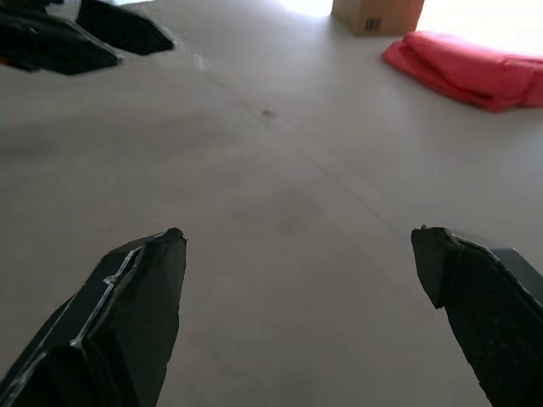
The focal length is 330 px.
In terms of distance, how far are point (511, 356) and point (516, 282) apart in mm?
15

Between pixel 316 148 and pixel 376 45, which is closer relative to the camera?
pixel 316 148

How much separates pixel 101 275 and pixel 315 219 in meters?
0.175

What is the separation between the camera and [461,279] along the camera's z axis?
7.9 centimetres

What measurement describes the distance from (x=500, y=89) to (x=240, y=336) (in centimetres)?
34.8

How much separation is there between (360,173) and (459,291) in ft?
0.630

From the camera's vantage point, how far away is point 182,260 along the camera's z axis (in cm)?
9.6

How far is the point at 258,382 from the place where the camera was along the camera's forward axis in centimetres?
12.9

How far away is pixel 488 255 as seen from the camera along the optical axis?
72 mm

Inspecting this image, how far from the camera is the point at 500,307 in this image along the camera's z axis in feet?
0.217

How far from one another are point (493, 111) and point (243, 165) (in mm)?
269

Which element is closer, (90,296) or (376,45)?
(90,296)

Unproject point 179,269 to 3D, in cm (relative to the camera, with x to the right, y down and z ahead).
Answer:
(-2.6, 1.9, 9.3)

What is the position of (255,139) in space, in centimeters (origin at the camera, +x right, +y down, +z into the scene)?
(-1.4, -5.6, 29.8)

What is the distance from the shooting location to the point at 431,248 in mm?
90

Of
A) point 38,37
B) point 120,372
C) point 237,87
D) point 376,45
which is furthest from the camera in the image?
point 376,45

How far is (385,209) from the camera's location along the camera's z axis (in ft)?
0.775

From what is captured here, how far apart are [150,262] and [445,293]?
0.242ft

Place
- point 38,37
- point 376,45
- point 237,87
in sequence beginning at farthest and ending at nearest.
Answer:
point 376,45 → point 237,87 → point 38,37

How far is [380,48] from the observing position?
46.0cm

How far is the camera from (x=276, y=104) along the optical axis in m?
0.342

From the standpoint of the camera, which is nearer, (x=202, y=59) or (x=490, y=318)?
(x=490, y=318)

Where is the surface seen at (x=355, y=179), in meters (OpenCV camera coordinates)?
(0.066, -0.018, 0.260)
